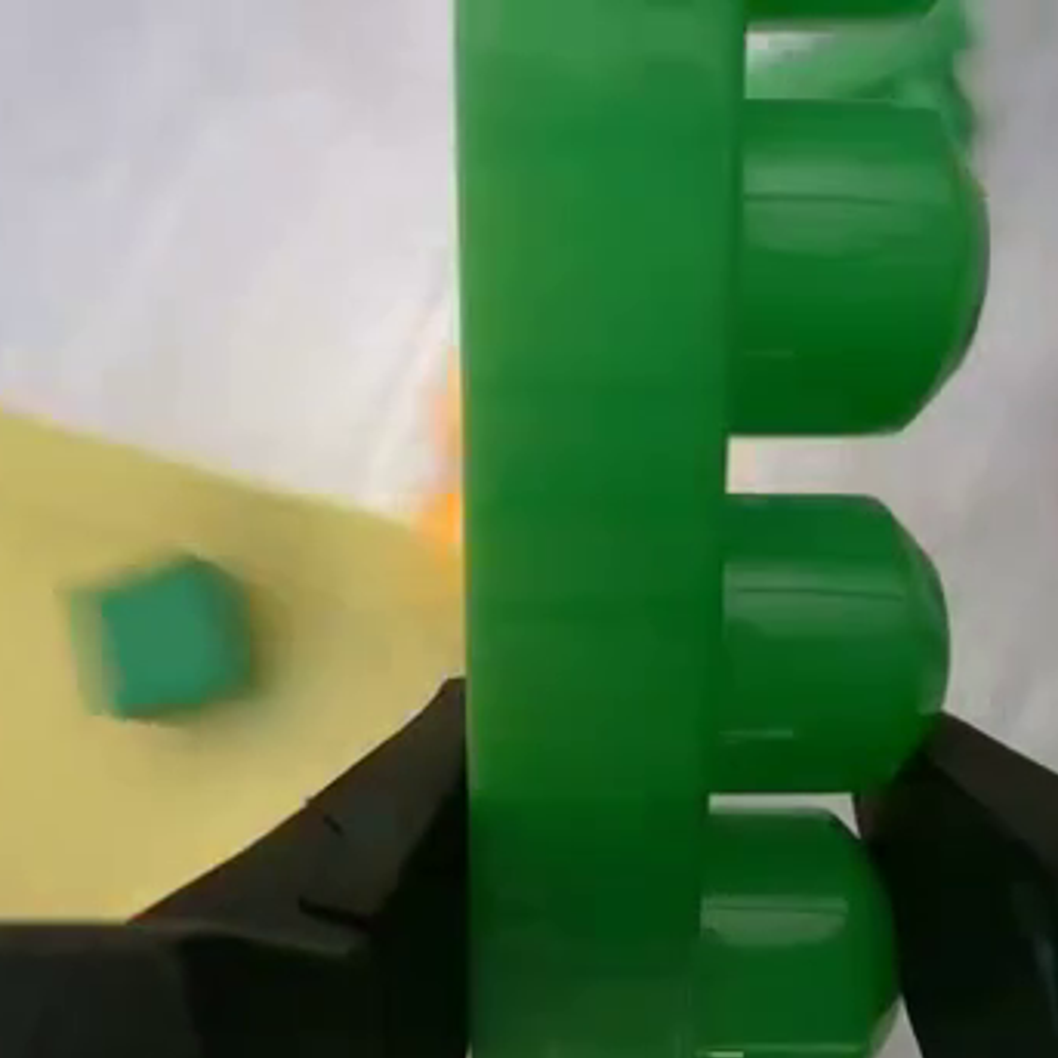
Question: On a mirror-reversed display of this view, which side of the small green cube at (155, 630) would the long green brick at (673, 464) show up on, right or left?
Answer: left

Question: First claim: the small green cube at (155, 630) is nearer the camera than the long green brick at (673, 464). Second claim: the long green brick at (673, 464) is nearer the camera than the small green cube at (155, 630). Which is false, the second claim or the first claim?
Answer: the first claim

Question: Which side should I shove the small green cube at (155, 630) from, right or left, so it slides out of the frame across the more distant side edge?
Answer: left

Question: If the small green cube at (155, 630) were put where the long green brick at (673, 464) is and the long green brick at (673, 464) where the small green cube at (155, 630) is, would the long green brick at (673, 464) be moving toward the camera?
Answer: no

